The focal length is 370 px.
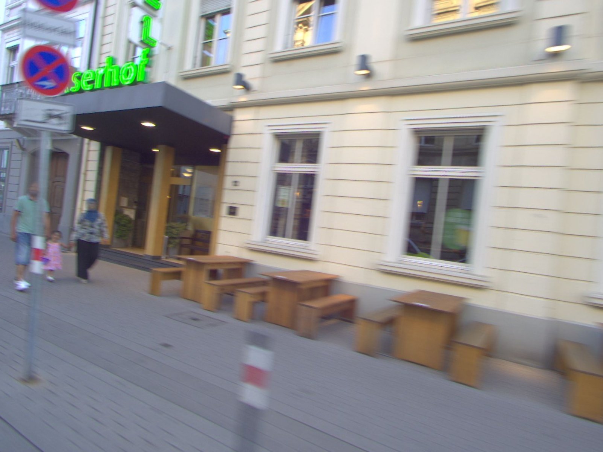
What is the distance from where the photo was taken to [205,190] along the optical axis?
10894 mm

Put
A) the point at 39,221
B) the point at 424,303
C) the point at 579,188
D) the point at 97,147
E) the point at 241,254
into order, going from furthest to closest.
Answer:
the point at 97,147, the point at 241,254, the point at 39,221, the point at 579,188, the point at 424,303

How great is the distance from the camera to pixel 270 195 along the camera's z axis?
797 cm

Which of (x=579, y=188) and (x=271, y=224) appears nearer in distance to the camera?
(x=579, y=188)

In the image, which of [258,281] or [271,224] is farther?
[271,224]

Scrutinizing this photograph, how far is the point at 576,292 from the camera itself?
204 inches

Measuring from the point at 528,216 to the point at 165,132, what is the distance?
24.6ft

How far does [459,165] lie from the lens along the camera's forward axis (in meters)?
6.12

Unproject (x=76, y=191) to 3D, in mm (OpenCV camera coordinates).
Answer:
(-7066, -1027, 11679)

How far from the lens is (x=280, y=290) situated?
583 centimetres

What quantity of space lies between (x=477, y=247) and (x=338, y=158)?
2828 mm

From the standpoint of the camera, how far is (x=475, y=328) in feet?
17.6

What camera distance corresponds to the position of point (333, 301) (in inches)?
235

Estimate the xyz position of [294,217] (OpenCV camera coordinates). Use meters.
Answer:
(-0.15, -0.16, 7.93)

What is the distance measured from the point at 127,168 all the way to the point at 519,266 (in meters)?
11.3

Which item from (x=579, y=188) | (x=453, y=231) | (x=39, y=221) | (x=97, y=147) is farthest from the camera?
(x=97, y=147)

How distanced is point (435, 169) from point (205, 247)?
22.7 feet

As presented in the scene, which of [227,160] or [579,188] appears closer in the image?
[579,188]

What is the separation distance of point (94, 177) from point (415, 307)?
1041cm

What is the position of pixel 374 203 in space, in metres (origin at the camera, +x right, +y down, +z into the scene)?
(1.29, -0.37, 6.59)

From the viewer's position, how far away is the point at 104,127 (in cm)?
908

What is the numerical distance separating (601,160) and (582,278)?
62.2 inches

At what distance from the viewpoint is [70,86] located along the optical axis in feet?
9.98
